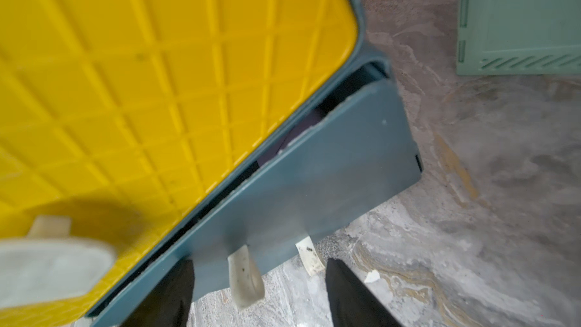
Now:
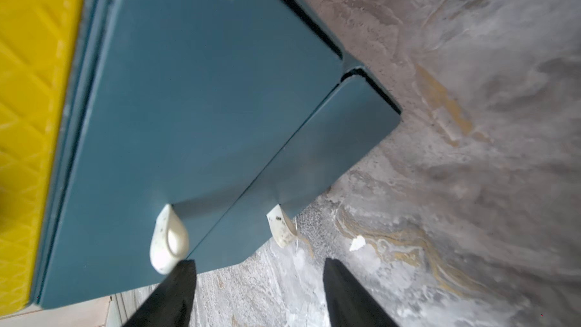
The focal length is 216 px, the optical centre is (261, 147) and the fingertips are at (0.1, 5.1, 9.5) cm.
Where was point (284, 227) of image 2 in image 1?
[315, 258]
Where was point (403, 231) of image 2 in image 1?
[415, 271]
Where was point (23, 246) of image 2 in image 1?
[122, 269]
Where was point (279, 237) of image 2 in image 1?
[309, 266]
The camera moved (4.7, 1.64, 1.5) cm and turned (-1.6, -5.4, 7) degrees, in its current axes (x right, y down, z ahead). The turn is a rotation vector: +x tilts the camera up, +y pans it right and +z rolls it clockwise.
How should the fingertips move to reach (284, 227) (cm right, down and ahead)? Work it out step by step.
Same point in image 1: (315, 258)
Lens distortion: small
With the camera's turn undone = (315, 258) rotated by (1.6, 5.4, -7) degrees = (349, 245)
Shift in x = 349 - 284 = 65 px
Pixels from centre = 349 - 261 = 88 px
Depth = (focal length · move right - pixels from centre · move ahead) / shift = (216 · 4.7 - 88 · 1.5) / 65 = (1015.2 - 132) / 65 = 883.2 / 65 = 13.6 cm
Right of the camera ≈ 1.5 cm
Down from the camera ≈ 4.7 cm
Offset = (right, down, depth) - fingertips = (1.5, 4.7, 13.6) - (0.1, 5.1, 9.5) = (1.4, -0.4, 4.1) cm
If I closed now, would that point be between the fingertips? no
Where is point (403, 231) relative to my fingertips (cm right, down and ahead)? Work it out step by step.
Same point in image 1: (415, 271)
Lens distortion: small
With the camera's turn undone = (415, 271) rotated by (1.6, 5.4, -7) degrees = (460, 250)
Shift in x = 460 - 403 = 57 px
Pixels from centre = 460 - 261 = 199 px
Depth = (focal length · move right - pixels from centre · move ahead) / shift = (216 · 4.7 - 199 · 1.5) / 57 = (1015.2 - 298.5) / 57 = 716.7 / 57 = 12.6 cm
Right of the camera ≈ 8.3 cm
Down from the camera ≈ 4.6 cm
Offset = (right, down, depth) - fingertips = (8.3, 4.6, 12.6) - (0.1, 5.1, 9.5) = (8.2, -0.5, 3.1) cm
If I closed now, would that point be between the fingertips? no
